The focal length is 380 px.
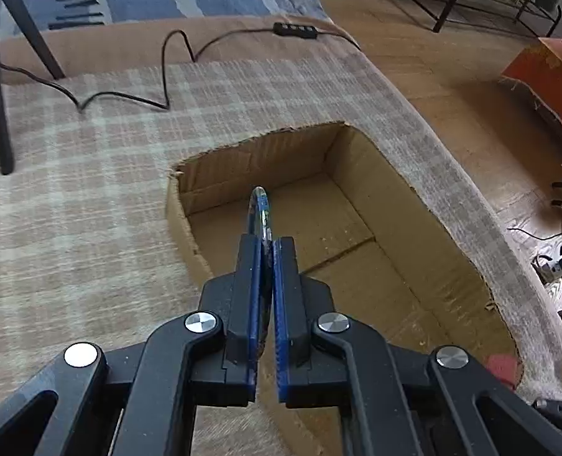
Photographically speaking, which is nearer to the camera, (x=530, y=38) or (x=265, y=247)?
(x=265, y=247)

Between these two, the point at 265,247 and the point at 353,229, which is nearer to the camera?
the point at 265,247

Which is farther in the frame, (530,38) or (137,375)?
(530,38)

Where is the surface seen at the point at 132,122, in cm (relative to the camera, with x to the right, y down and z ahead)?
(-14.1, -9.6, 33.4)

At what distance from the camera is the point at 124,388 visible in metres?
0.071

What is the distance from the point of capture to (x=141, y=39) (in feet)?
1.316

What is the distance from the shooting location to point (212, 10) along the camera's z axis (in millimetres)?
506

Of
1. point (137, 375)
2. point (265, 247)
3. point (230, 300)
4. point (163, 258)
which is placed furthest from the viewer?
point (163, 258)

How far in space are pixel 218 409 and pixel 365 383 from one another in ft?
0.634

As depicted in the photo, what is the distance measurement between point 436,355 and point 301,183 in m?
0.275

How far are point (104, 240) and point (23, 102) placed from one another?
7.12 inches

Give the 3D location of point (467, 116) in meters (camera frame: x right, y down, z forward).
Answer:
(0.644, -0.354, 1.165)

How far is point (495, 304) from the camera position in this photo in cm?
25.8

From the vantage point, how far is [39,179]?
0.273 m

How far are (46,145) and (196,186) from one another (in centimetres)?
15.2

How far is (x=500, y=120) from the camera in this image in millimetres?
1231

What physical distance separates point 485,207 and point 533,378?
0.651 ft

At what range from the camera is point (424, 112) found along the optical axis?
1.094 metres

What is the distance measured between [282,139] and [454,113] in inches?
42.54

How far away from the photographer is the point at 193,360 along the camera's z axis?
0.078 meters

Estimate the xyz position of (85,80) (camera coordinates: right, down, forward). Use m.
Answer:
(-0.205, -0.147, 0.342)

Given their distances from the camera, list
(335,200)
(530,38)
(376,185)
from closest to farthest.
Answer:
(376,185) → (335,200) → (530,38)

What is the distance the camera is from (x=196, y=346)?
3.10 inches
